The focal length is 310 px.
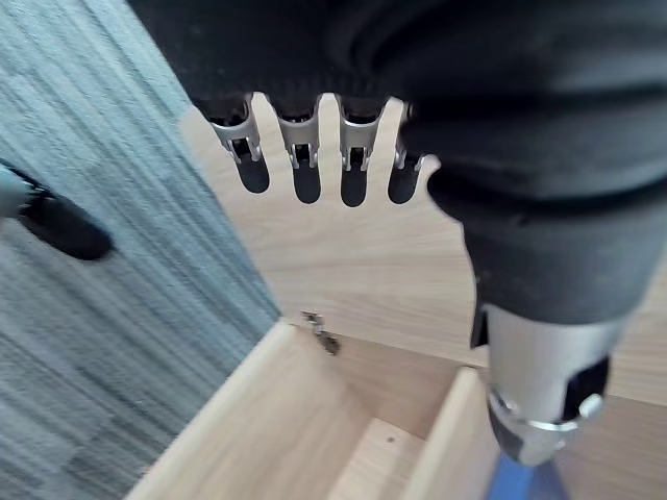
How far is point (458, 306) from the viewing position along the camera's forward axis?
1.097 ft

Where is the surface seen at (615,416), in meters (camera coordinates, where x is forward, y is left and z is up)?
(0.287, -0.247, -0.142)

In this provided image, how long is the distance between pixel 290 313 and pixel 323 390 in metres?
0.198

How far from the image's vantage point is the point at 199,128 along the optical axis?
1.632 ft

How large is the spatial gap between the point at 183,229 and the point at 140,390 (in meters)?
0.291

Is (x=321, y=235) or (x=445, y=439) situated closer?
(x=445, y=439)

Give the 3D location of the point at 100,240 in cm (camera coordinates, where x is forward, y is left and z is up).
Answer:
(51.6, 39.2, 3.1)

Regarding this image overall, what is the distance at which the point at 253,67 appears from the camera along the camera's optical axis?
61mm

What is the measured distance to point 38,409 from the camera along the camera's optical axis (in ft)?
1.513

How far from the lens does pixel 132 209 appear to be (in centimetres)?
55.2

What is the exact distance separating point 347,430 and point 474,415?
0.458 m

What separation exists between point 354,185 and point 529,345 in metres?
0.127

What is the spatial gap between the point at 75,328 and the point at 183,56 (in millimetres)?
599

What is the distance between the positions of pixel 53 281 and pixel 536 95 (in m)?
0.642

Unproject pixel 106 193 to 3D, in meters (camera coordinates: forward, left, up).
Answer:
(0.529, 0.391, 0.109)

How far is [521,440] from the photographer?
72 mm

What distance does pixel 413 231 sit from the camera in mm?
322

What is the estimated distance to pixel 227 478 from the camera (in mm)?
566

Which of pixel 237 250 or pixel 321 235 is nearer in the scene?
pixel 321 235

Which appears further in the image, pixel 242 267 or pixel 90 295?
pixel 242 267

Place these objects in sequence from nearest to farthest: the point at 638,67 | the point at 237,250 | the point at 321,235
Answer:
the point at 638,67
the point at 321,235
the point at 237,250

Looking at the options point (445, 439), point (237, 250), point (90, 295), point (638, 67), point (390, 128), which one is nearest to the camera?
point (638, 67)

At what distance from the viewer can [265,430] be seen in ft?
2.010
